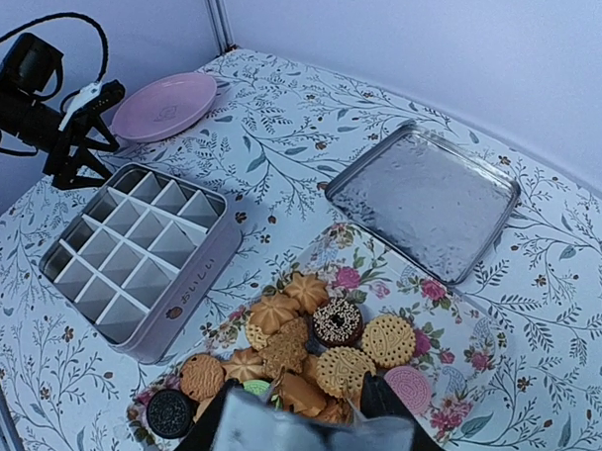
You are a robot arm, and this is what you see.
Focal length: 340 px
Along the camera's viewing axis, pixel x=29, y=332 is 0.312 m out.
Pixel x=556, y=180 appears at a camera distance of 0.365 m.
From the camera's viewpoint, the farther of pixel x=92, y=423 and pixel x=412, y=49 is pixel x=412, y=49.
From the viewpoint of this photo, pixel x=70, y=375 is 0.281 m away.
